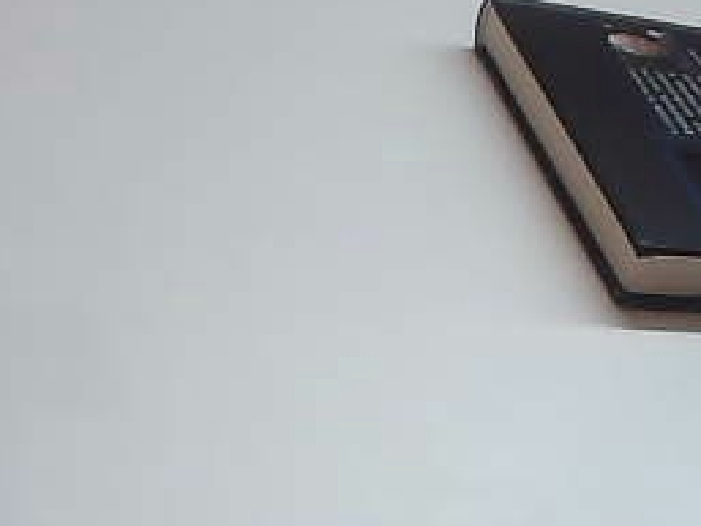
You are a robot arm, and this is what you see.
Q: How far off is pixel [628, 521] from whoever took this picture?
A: 29 cm.
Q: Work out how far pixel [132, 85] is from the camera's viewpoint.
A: 41 cm.
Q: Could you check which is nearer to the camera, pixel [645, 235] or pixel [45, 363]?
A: Pixel [45, 363].
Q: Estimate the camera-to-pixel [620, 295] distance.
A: 38 cm.
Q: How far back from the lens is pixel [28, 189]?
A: 36 cm.
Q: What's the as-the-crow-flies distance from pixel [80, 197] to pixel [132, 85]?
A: 7 cm.
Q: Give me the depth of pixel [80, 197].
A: 36 cm.
